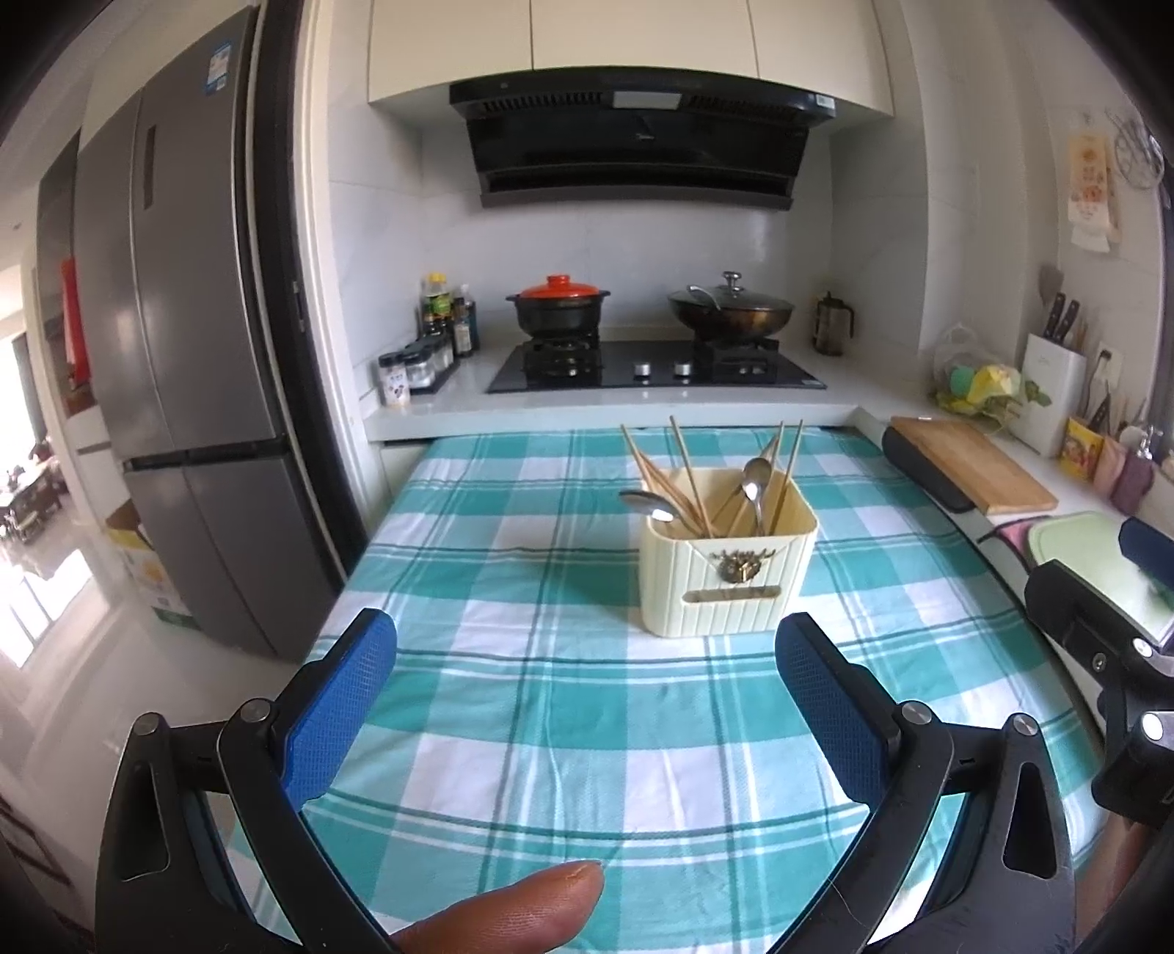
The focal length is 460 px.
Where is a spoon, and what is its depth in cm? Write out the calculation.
Pixel: (642, 501)
Opposite edges: (620, 491), (690, 522)
Span in pixels = √((690 - 620)² + (522 - 491)²) = 77 px
True span ≈ 7.5 cm
Distance = focal length · true span / span in pixels = 460 · 7.5 / 77 = 44.8 cm
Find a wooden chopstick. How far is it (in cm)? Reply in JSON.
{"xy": [698, 498], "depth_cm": 45.2}
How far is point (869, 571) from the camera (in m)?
0.479
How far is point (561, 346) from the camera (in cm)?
103.6
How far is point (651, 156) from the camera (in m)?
0.932
